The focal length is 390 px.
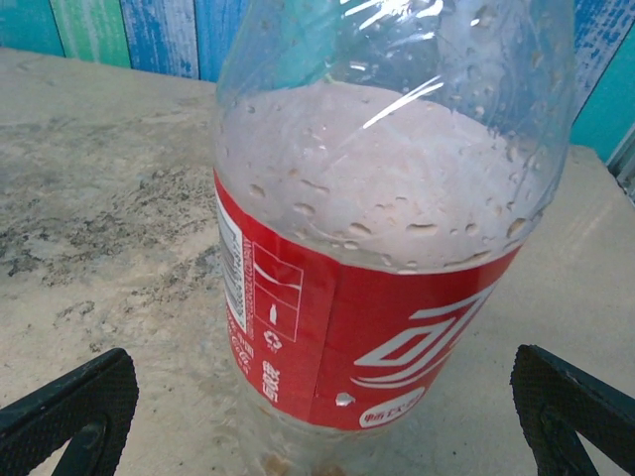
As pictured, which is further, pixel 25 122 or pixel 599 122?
pixel 599 122

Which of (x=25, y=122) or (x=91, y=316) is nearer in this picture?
(x=91, y=316)

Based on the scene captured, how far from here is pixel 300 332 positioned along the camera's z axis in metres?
0.077

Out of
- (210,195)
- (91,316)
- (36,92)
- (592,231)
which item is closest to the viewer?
(91,316)

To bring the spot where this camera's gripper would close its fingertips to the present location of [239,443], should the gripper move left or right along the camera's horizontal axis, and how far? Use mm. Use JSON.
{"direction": "left", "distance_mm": 41}

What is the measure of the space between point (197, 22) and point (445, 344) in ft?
1.674

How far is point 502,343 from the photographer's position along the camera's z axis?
25.6cm

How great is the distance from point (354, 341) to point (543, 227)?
13.46 inches

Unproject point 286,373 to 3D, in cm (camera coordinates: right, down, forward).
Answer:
(-0.7, 3.2, 9.1)

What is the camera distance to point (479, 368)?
0.791 feet

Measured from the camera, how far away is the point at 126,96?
44.6 cm

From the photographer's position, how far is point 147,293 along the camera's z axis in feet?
0.837

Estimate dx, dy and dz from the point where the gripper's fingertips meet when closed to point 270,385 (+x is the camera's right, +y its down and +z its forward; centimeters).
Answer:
(-1.4, 0.6, 0.4)

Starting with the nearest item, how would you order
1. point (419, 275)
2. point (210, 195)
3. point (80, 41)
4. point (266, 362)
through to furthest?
point (419, 275) < point (266, 362) < point (210, 195) < point (80, 41)

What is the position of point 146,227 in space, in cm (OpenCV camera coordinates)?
(-13.2, -0.6, 29.9)

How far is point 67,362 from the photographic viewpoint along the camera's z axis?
0.216m

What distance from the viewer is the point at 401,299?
2.60 inches

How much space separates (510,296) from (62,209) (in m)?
0.350

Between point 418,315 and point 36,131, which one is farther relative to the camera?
point 36,131

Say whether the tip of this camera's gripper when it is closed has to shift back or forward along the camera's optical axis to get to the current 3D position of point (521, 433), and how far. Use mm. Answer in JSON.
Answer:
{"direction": "forward", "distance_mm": 119}

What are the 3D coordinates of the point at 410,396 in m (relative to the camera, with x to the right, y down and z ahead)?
(0.023, 0.040, 0.098)

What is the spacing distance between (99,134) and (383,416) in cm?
39.7

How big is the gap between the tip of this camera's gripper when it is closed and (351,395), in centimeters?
1.0

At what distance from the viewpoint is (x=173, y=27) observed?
47.9cm

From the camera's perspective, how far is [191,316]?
0.246 m

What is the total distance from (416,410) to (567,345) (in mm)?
123

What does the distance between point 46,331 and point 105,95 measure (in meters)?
0.317
